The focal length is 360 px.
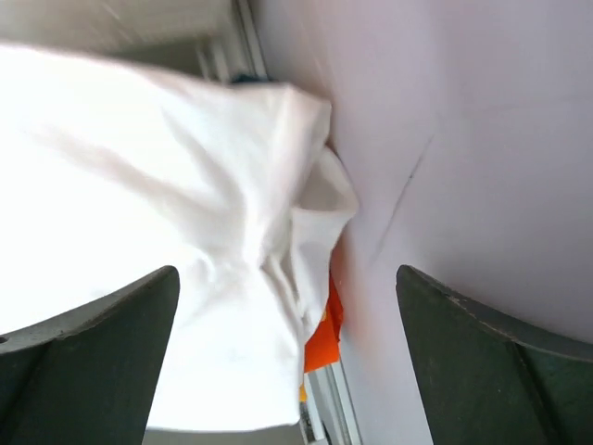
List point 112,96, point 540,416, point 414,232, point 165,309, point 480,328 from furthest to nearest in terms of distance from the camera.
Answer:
point 112,96 → point 414,232 → point 165,309 → point 480,328 → point 540,416

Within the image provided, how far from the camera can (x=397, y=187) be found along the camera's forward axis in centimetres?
15.7

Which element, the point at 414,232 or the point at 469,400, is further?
the point at 414,232

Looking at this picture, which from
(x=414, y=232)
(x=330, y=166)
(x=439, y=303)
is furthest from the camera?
(x=330, y=166)

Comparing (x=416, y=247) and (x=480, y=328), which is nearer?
(x=480, y=328)

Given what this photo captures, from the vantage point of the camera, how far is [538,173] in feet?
0.282

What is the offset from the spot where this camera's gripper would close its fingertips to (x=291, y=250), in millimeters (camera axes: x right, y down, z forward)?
(1, -5, 70)

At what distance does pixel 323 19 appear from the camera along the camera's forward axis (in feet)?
0.607

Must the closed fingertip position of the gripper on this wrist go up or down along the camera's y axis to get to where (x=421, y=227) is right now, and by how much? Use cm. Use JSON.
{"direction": "up", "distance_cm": 1.9}

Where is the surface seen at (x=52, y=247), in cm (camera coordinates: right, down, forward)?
(-14.3, 1.3, 21.0)

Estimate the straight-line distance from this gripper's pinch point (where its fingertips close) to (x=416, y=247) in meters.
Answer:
0.056

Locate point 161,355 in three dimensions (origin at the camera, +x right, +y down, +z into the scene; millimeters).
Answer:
(-48, 47, 130)

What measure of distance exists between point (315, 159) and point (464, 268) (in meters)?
0.114

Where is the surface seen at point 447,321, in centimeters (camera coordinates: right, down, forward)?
(4.3, 2.7, 10.3)

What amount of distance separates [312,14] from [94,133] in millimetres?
134

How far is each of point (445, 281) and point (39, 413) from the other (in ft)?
0.423

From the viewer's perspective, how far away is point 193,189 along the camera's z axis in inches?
8.19

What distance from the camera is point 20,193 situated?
0.646ft

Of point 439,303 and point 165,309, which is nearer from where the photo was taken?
point 439,303

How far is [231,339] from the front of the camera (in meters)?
0.231

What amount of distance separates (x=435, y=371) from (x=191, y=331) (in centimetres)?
15.8

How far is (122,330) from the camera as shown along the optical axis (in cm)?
9.9

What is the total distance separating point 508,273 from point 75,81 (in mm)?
211

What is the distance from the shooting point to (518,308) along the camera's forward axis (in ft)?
0.345

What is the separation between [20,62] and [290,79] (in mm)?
166

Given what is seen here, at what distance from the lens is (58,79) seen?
0.182m

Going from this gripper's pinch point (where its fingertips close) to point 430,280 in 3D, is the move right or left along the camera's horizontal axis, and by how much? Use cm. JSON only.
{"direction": "right", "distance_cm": 5.0}
